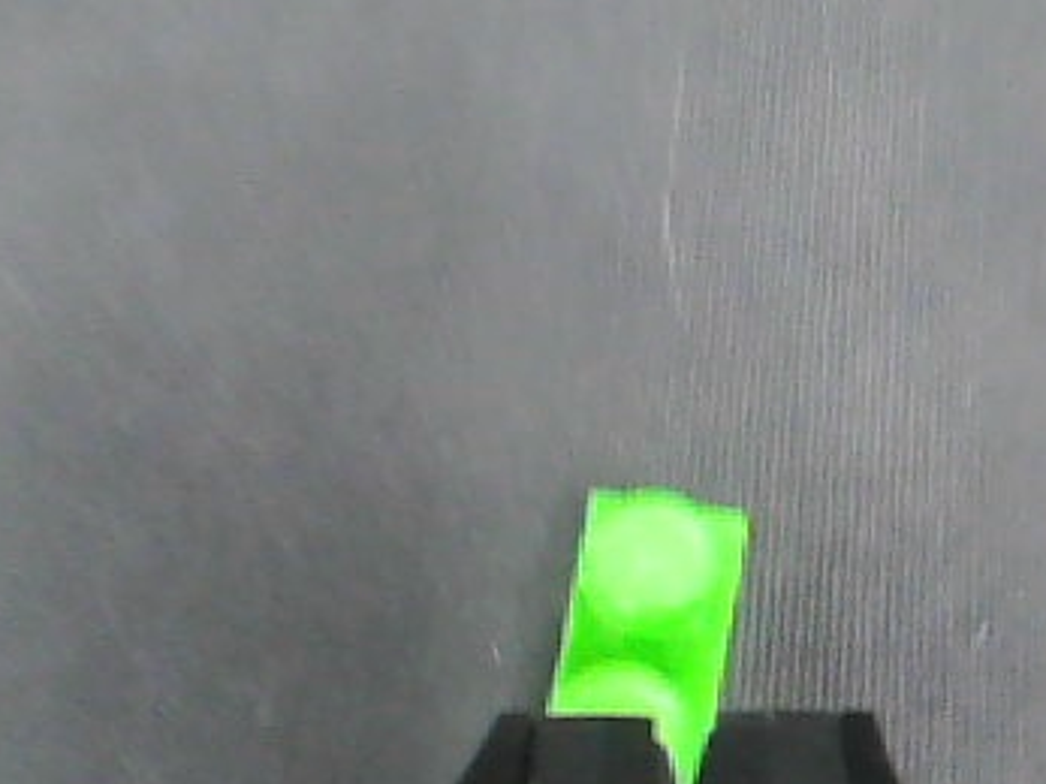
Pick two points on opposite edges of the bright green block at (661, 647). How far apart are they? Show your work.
True size ≈ 3.0 cm
Edge pixels: (566, 629), (723, 659)
Size in pixels = √((723 - 566)² + (659 - 629)²) = 160 px
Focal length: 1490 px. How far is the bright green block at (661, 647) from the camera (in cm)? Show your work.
Distance = focal length · true size / size in pixels = 1490 · 3.0 / 160 = 27.9 cm
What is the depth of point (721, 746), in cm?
10.5
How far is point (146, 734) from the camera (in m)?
0.31
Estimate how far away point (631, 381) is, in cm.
33.1
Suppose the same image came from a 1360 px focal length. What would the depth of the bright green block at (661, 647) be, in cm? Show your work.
Distance = focal length · true size / size in pixels = 1360 · 3.0 / 160 = 25.5 cm
